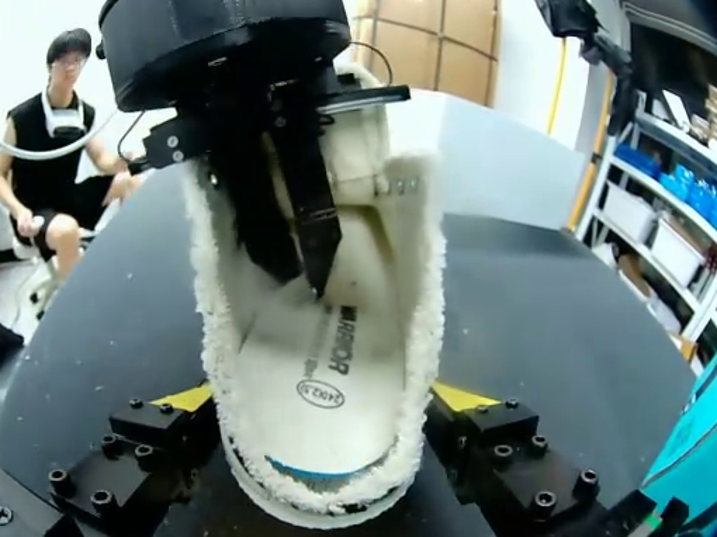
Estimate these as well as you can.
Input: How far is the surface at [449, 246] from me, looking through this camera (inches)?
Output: 11.1
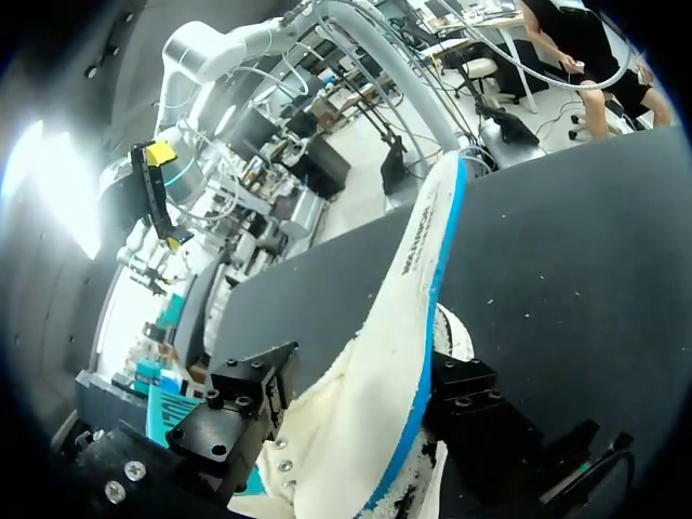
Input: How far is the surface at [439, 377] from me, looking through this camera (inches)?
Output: 2.9
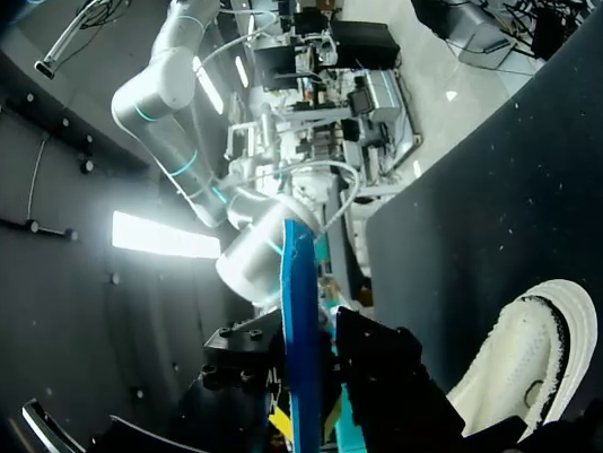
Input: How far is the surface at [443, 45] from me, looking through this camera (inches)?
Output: 36.2
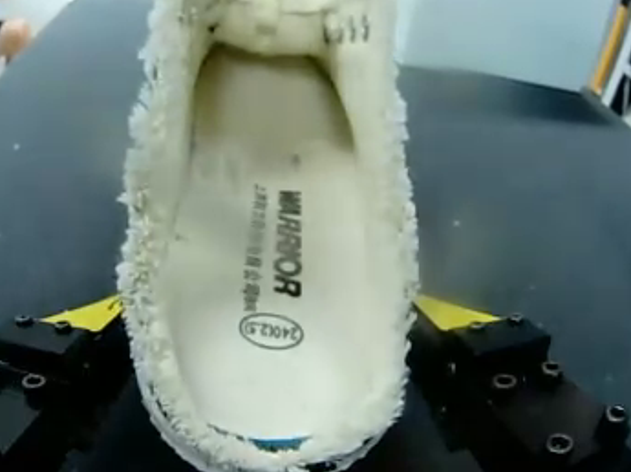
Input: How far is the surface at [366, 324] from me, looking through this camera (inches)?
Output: 4.0
